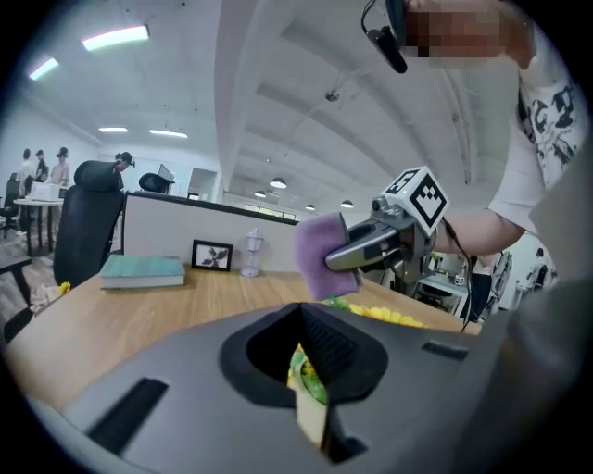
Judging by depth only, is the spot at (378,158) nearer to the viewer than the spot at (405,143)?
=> No.
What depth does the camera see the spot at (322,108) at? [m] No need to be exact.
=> ~2.4 metres.
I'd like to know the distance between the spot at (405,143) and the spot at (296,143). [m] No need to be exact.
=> ~3.1 metres.
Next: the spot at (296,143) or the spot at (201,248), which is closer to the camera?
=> The spot at (201,248).
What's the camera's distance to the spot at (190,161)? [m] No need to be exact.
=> ~3.5 metres.
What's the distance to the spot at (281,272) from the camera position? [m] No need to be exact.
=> ~0.7 metres.
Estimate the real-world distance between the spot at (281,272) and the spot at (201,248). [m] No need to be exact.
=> ~0.4 metres.
